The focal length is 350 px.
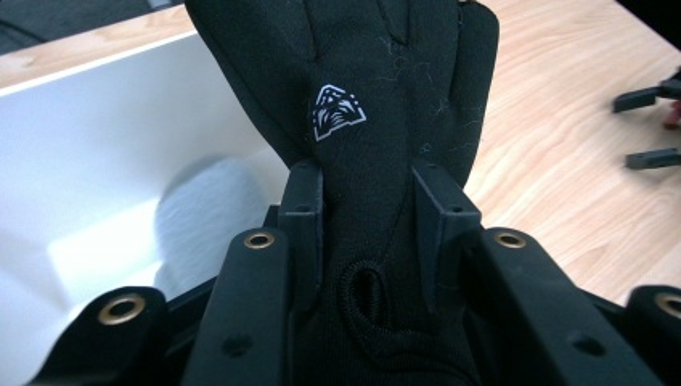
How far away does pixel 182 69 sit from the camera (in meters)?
0.208

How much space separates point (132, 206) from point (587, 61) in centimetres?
55.3

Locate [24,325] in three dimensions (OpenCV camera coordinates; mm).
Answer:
(-225, 94, 247)

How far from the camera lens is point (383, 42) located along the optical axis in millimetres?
115

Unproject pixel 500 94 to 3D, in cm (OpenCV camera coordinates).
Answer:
(18.8, -11.7, 40.8)

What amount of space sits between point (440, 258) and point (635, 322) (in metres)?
0.037

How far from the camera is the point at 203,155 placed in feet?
0.933

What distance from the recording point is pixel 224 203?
0.294 metres

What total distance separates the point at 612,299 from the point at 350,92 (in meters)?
0.347

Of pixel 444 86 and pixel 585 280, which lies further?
pixel 585 280

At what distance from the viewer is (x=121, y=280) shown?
27.1 centimetres

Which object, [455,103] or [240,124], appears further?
[240,124]

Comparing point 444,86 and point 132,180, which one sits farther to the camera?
point 132,180

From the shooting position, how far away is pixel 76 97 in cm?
19.0

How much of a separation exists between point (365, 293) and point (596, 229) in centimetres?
35.6

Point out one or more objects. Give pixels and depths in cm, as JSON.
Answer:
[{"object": "black glove", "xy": [354, 97], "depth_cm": 10.5}]

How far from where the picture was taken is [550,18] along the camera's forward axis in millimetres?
481

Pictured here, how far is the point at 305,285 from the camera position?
0.085 m
